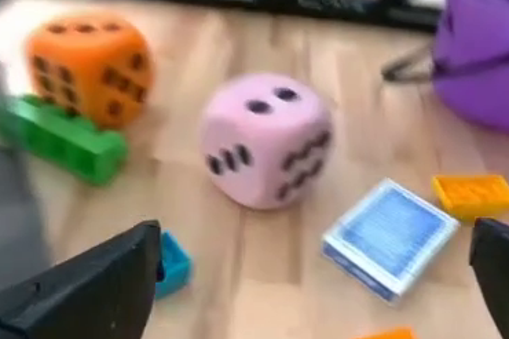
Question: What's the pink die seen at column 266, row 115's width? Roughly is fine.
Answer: Maybe 0.10 meters.

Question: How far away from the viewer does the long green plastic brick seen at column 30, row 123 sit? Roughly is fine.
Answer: Somewhere near 0.36 meters.

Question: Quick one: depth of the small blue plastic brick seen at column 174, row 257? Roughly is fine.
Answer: It's 0.29 meters away.

